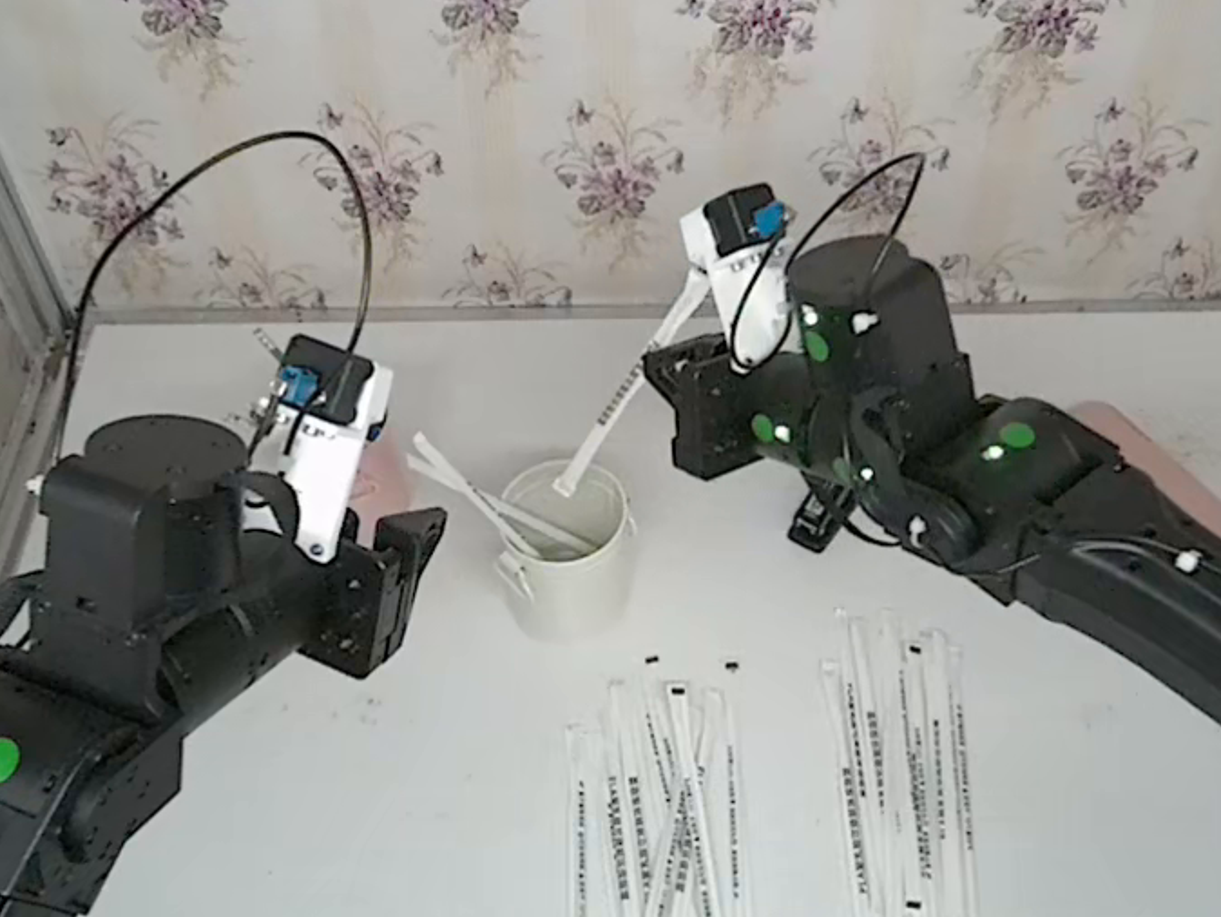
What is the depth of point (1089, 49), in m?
1.085
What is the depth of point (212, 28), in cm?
105.3
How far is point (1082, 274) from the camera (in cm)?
125.7
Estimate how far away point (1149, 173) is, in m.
1.177
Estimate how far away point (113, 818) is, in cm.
45.0
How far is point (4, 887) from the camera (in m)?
0.415
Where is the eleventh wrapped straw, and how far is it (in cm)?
(732, 729), 95.7 cm
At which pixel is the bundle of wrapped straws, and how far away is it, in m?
(537, 533), 0.970 m
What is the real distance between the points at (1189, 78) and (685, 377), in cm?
66.1
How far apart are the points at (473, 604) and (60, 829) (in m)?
0.592
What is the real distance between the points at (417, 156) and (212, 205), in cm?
18.6
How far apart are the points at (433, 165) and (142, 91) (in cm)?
24.2
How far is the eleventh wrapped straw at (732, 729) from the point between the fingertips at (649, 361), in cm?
31.3
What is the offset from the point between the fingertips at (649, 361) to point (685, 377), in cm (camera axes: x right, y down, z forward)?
1.8, 1.5, -10.7
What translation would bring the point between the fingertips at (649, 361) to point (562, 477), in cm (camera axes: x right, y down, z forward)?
-5.8, 7.2, 10.5
